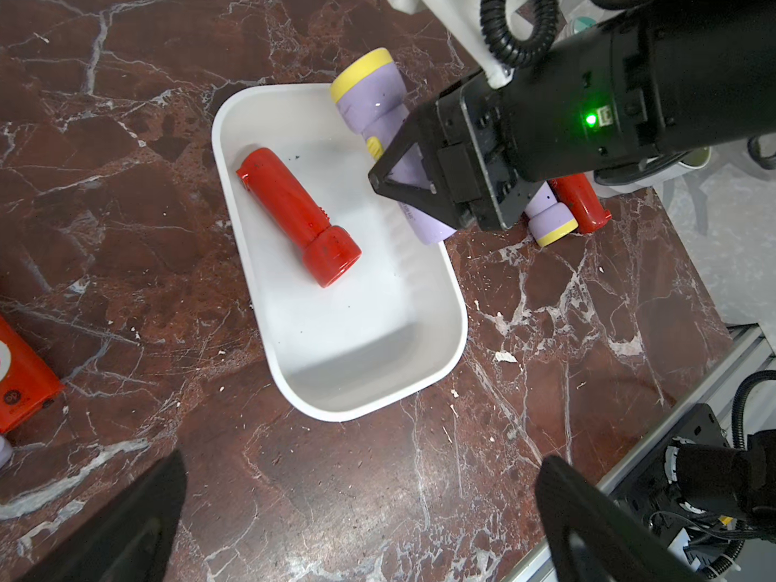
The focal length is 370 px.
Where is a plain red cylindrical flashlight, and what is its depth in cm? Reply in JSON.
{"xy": [331, 250], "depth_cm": 29.6}
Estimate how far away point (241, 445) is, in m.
0.276
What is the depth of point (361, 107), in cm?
23.0
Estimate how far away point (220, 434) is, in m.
0.273
